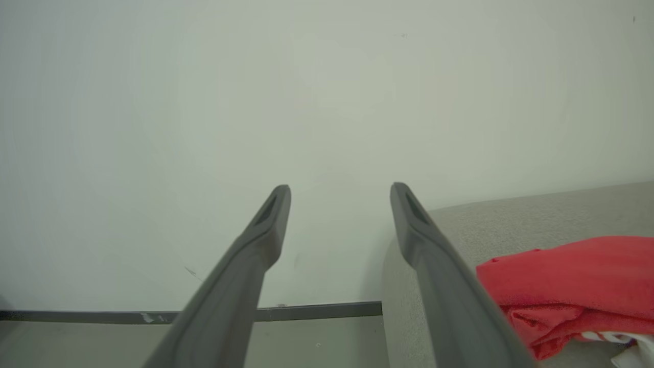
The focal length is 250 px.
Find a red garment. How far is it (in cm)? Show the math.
Position in the image: (571, 280)
Opposite edges: (563, 245), (582, 339)
Size in pixels = sqrt((582 - 563)**2 + (339 - 245)**2) = 96 px
Actual size ~ 6.3 cm
Depth = focal length * actual size / size in pixels = 250 * 6.3 / 96 = 16.4 cm
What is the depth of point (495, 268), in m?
0.209
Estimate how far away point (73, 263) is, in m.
0.586
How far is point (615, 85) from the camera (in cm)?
34.7
